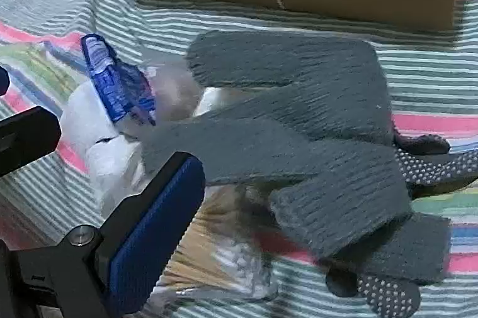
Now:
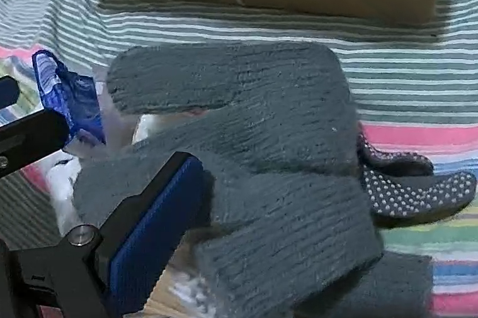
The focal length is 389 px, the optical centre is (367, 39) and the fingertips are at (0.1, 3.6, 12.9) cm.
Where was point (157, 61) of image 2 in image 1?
[231, 45]
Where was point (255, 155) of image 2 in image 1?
[313, 125]
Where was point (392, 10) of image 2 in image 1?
[416, 18]
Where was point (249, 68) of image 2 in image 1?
[310, 54]
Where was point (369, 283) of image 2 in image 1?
[398, 240]
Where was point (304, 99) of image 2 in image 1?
[354, 82]
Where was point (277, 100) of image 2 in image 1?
[333, 81]
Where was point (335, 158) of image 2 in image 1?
[379, 129]
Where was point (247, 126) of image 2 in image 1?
[308, 101]
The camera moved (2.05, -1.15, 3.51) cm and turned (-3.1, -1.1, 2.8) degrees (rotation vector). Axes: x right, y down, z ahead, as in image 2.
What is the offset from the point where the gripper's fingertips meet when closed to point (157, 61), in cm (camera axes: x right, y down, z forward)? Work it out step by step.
Same point in image 1: (231, 45)
Lens distortion: too large to triangulate
Depth ≈ 12.1 cm
Right of the camera ≈ -7.3 cm
Down from the camera ≈ 0.8 cm
Offset = (right, down, depth) − fingertips = (-7.3, 0.8, 12.1) − (0.1, 3.6, 12.9) = (-7.4, -2.8, -0.8) cm
If I closed now, would that point be between the fingertips? no
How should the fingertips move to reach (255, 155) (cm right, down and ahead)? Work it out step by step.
Same point in image 1: (313, 125)
Lens distortion: too large to triangulate
Depth ≈ 12.2 cm
Right of the camera ≈ -3.7 cm
Down from the camera ≈ 3.9 cm
Offset = (right, down, depth) − fingertips = (-3.7, 3.9, 12.2) − (0.1, 3.6, 12.9) = (-3.8, 0.3, -0.7) cm
If I closed now, would that point be between the fingertips? maybe
